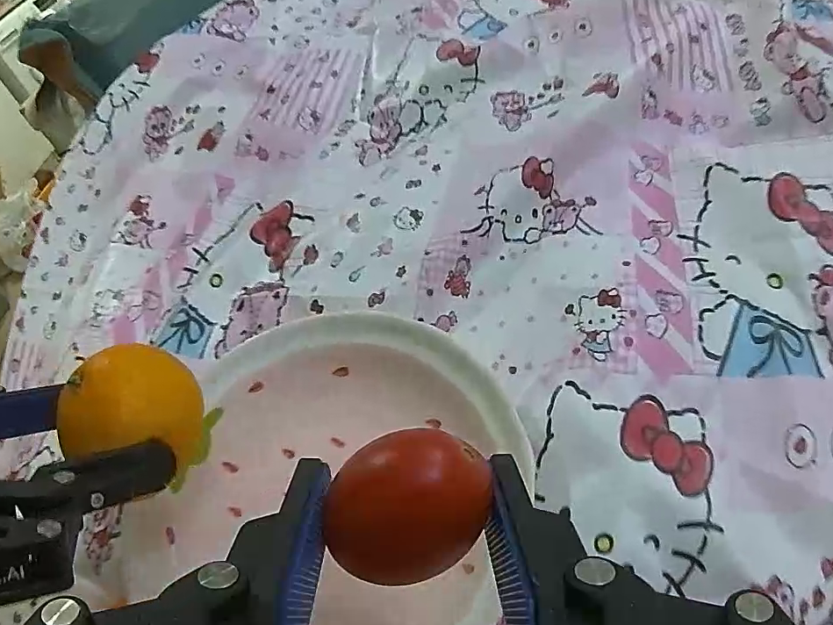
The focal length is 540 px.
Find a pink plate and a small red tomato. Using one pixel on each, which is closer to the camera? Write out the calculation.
Pink plate: at (318, 387), depth: about 27.8 cm
Small red tomato: at (410, 502), depth: about 9.6 cm
Depths: 9.6 < 27.8
Answer: small red tomato
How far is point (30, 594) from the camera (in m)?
0.102
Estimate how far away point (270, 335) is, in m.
0.284
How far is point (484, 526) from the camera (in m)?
0.102
